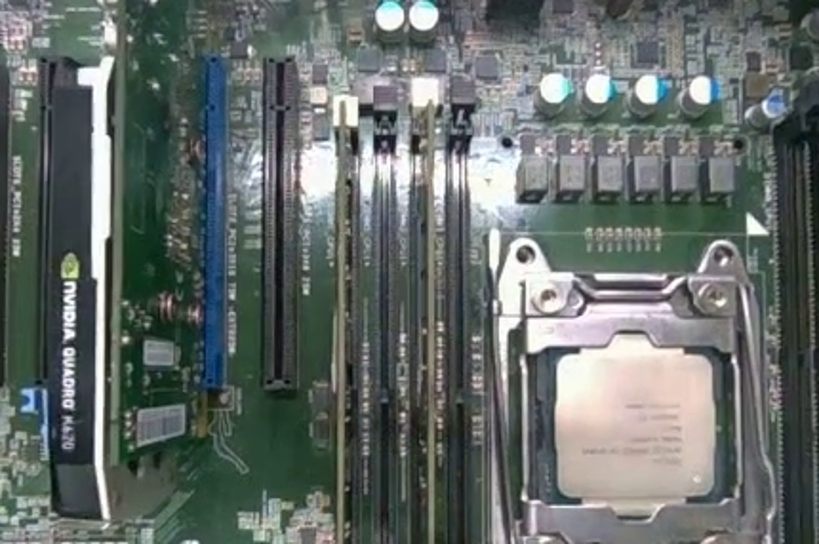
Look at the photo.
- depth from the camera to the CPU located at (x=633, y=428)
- Estimated at 20.3 cm.
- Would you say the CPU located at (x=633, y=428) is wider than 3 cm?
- yes
